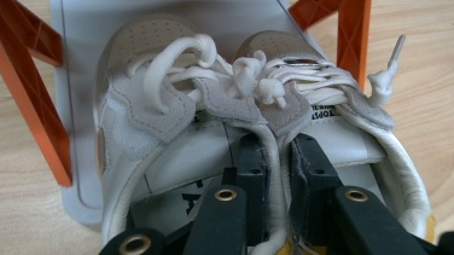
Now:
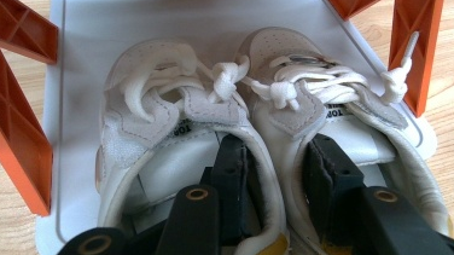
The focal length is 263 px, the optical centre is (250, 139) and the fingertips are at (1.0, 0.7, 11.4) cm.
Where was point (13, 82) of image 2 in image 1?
[41, 82]
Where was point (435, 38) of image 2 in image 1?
[366, 47]
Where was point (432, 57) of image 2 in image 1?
[364, 61]
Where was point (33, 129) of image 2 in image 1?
[55, 119]
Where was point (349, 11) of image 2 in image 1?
[307, 23]
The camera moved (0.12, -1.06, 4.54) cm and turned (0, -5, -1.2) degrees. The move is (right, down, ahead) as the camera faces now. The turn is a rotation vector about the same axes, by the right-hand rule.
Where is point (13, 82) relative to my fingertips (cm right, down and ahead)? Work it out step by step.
Match in image 1: (41, 82)
Lens distortion: small
Corrected for the turn = (41, 82) rotated by (0, 5, 1.2) degrees = (77, 82)
Shift in x = 77 − 13 = 64 px
Pixels from centre = 77 − 250 = -173 px
Depth = (focal length × move right − pixels from centre × move ahead) ÷ shift = (263 × 0.12 − (-173) × 4.54) ÷ 64 = (31.56 − (-785.42)) ÷ 64 = 816.98 ÷ 64 = 12.8 cm
Right of the camera = (x − centre x) × depth ÷ focal length = (13 − 250) × 12.8 ÷ 263 = -11.5 cm
Down from the camera = (y − centre y) × depth ÷ focal length = (82 − 139) × 12.8 ÷ 263 = -2.8 cm
From the fingertips = (right, down, depth) − fingertips = (-11.5, -2.8, 12.8) − (1.0, 0.7, 11.4) = (-12.5, -3.5, 1.4) cm
Would closing now pinch that exact spot? no
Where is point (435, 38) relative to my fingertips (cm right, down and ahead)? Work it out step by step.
Match in image 1: (366, 47)
Lens distortion: small
Corrected for the turn = (366, 47) rotated by (0, 5, 1.2) degrees = (397, 46)
Shift in x = 397 − 435 = -38 px
Pixels from centre = 397 − 250 = 147 px
Depth = (focal length × move right − pixels from centre × move ahead) ÷ shift = (263 × 0.12 − 147 × 4.54) ÷ (-38) = (31.56 − 667.38) ÷ (-38) = -635.82 ÷ (-38) = 16.7 cm
Right of the camera ≈ 11.9 cm
Down from the camera ≈ -6.5 cm
From the fingertips = (right, down, depth) − fingertips = (11.9, -6.5, 16.7) − (1.0, 0.7, 11.4) = (10.9, -7.2, 5.3) cm
Would closing now pinch that exact spot? no
